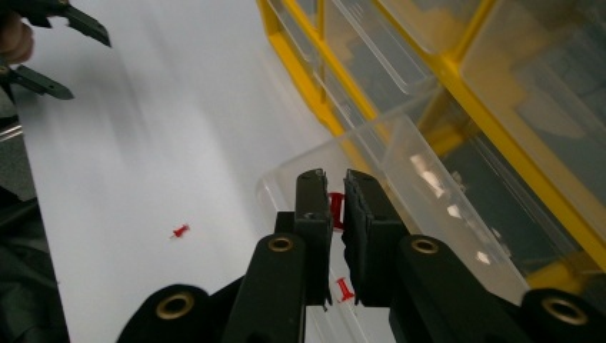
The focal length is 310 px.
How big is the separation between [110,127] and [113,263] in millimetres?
171

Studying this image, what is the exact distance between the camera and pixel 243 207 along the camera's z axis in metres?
0.341

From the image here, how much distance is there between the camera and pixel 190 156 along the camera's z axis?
369 millimetres

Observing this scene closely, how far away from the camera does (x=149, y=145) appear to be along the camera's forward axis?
1.242 ft

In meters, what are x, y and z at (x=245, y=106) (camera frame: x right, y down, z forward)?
(-0.072, -0.081, 0.389)

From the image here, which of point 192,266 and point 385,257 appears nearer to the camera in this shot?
point 385,257

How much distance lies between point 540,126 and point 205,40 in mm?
425

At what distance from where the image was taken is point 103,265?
0.328m

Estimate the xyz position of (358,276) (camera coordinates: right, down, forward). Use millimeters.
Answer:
(14, 27, 80)

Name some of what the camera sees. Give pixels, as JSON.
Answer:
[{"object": "red pushpin", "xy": [333, 209]}, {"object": "open drawer", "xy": [429, 186]}]

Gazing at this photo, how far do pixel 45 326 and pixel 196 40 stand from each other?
415 millimetres

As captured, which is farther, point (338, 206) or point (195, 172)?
point (195, 172)

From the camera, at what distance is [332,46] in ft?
0.822

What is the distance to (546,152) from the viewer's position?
0.374 ft

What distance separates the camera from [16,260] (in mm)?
407

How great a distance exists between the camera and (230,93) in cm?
39.7

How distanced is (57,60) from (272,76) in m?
0.311

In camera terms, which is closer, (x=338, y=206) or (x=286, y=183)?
(x=338, y=206)
